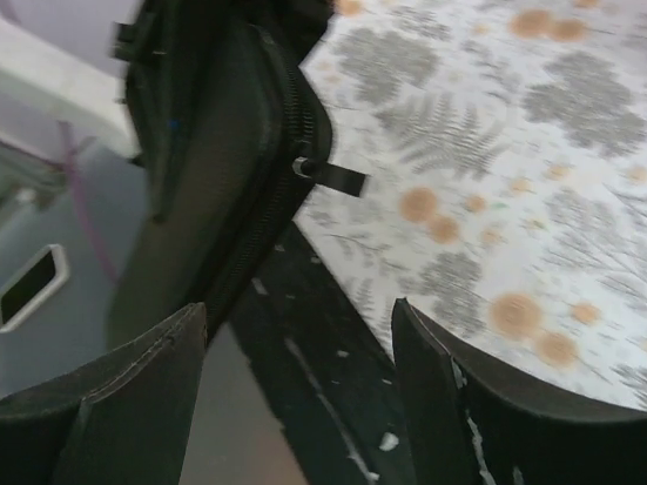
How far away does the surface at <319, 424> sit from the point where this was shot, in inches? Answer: Looks like 17.1 in.
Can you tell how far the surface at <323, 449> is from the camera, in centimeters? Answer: 42.4 cm, roughly.
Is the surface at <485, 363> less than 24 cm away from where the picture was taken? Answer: yep
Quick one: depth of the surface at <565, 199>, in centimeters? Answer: The surface at <565, 199> sits about 42.3 cm away.
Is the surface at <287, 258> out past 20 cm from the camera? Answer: yep
